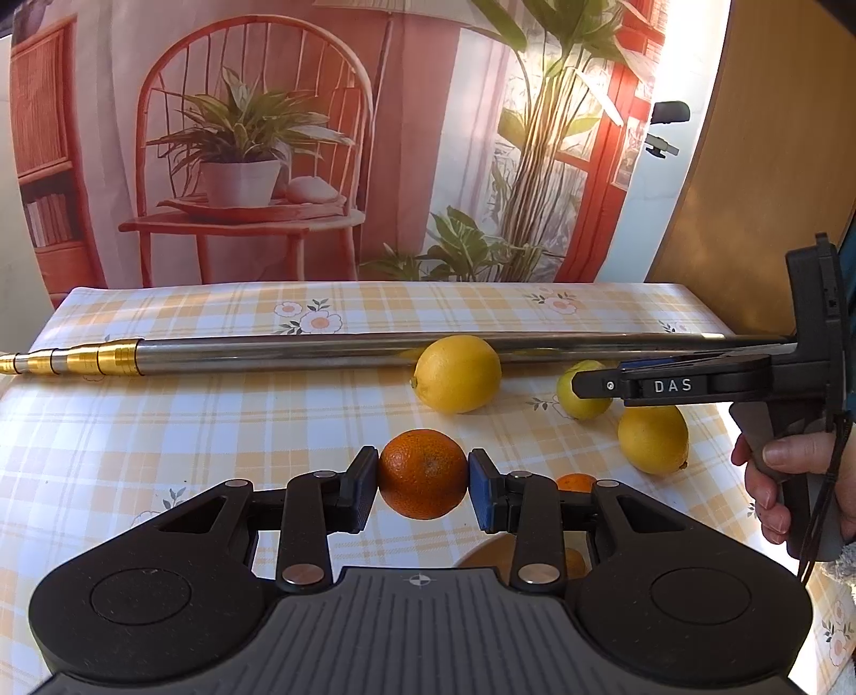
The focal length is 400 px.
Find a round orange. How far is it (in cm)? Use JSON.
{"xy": [421, 473], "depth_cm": 13.3}
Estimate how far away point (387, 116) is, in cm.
54.7
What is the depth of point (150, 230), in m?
0.586
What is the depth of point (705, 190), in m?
0.497
